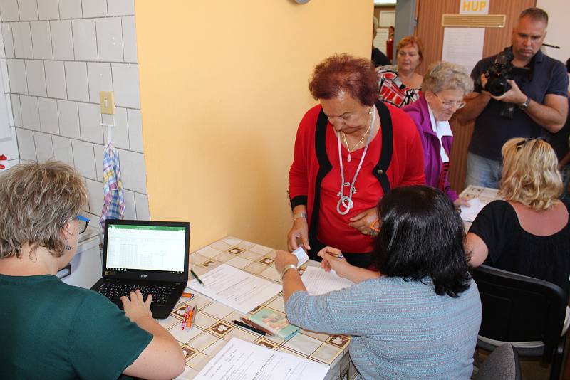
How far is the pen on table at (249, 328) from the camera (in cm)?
136.8
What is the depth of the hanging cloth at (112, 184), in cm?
172.9
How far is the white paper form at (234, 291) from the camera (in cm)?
160.4
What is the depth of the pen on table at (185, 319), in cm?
140.6
